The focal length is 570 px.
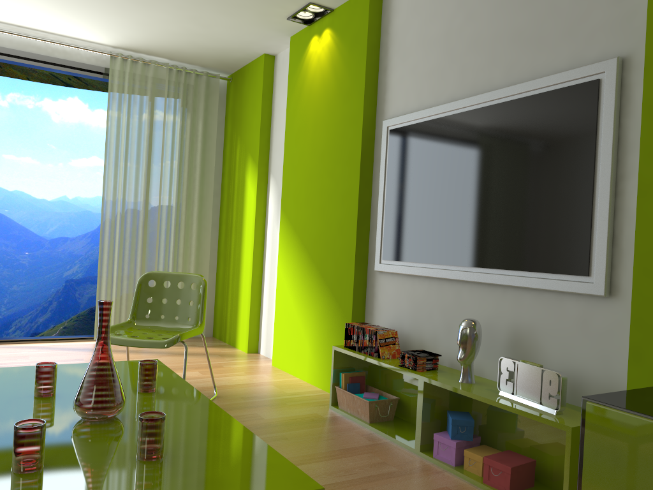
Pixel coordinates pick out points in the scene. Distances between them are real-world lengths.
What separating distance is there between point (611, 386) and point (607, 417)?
0.72 metres

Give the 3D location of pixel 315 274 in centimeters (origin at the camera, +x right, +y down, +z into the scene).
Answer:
(-7, 20, 399)

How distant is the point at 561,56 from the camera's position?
8.09 ft

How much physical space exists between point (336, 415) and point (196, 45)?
334cm

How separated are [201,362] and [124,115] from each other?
2330mm

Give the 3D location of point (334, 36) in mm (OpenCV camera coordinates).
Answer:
(56, -1455, 3939)

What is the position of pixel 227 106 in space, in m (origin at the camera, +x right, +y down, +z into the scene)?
(-0.99, -1.39, 5.67)

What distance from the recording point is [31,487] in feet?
4.51

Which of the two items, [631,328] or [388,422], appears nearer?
[631,328]

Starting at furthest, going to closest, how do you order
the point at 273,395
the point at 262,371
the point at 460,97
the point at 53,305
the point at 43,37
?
the point at 53,305
the point at 43,37
the point at 262,371
the point at 273,395
the point at 460,97

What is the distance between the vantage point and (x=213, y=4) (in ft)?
13.1

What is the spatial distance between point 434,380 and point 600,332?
2.49ft

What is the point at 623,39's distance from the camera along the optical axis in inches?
87.6

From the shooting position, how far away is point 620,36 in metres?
2.23

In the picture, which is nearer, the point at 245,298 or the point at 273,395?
the point at 273,395

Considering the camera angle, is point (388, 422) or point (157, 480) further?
point (388, 422)

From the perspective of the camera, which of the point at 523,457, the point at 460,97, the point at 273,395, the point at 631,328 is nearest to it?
the point at 631,328

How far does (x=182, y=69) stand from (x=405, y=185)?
120 inches

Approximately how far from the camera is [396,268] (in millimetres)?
3329

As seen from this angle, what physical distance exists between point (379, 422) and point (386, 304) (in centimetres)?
70

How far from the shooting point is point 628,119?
2.19 m

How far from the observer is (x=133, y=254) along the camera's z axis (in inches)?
204

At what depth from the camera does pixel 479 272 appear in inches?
109
